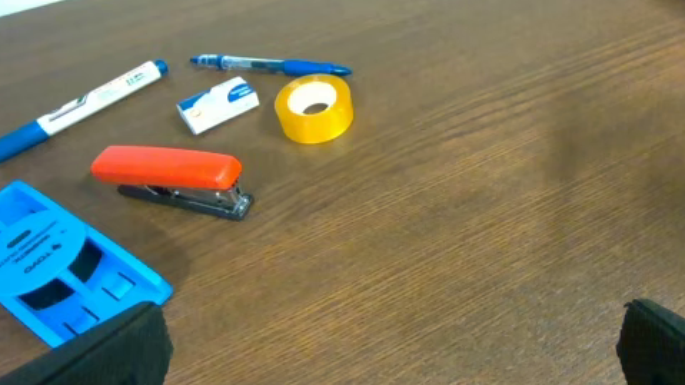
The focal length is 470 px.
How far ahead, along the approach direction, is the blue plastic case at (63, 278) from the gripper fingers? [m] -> I'd say 0.112 m.
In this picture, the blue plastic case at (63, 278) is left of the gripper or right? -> Hmm, left.
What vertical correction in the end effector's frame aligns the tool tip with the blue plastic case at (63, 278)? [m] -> Go 0.085 m down.
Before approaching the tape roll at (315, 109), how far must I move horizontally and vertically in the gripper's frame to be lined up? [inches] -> It's 2.3 in to the left and 1.6 in down.
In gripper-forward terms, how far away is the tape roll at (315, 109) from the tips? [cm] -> 23.9 cm.
